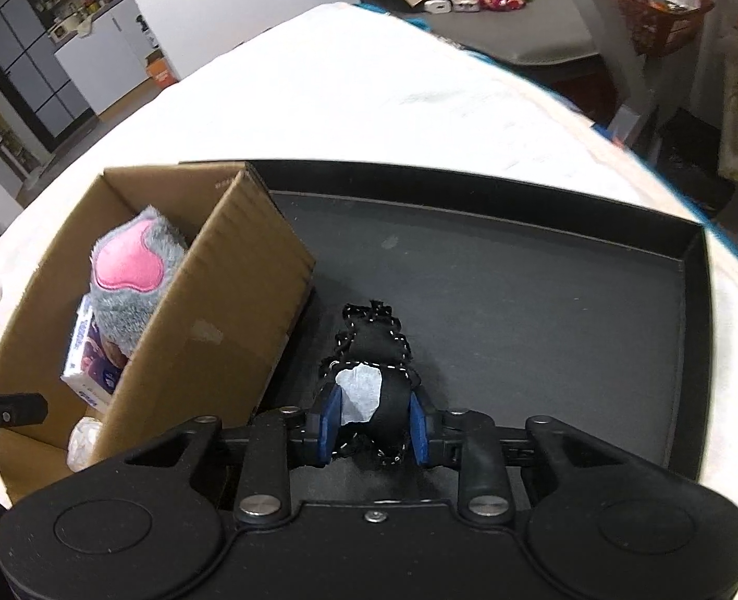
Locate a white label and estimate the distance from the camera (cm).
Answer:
[360, 393], 13.0 cm

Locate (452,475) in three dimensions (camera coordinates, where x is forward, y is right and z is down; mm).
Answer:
(168, 39, 83)

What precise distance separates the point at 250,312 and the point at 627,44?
531mm

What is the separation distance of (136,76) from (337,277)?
9.214ft

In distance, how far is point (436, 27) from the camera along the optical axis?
0.482m

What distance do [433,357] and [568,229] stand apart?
11.3 centimetres

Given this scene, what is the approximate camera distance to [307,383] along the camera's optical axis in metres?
0.211

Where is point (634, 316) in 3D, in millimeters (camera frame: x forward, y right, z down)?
(176, 145, 9)

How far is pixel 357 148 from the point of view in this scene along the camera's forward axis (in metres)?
0.305

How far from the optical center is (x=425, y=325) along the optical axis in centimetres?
20.9

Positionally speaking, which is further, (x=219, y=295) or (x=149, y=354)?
(x=219, y=295)

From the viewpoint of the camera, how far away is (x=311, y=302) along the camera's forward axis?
0.237m

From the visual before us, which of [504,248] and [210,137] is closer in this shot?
[504,248]

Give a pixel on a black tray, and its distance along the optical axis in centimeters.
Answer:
(522, 290), 20.3 centimeters

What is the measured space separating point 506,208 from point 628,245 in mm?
81

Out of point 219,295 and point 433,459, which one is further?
point 219,295

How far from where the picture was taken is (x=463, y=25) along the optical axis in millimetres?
477

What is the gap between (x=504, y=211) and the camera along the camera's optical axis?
22.3cm

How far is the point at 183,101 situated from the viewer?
51.9 cm
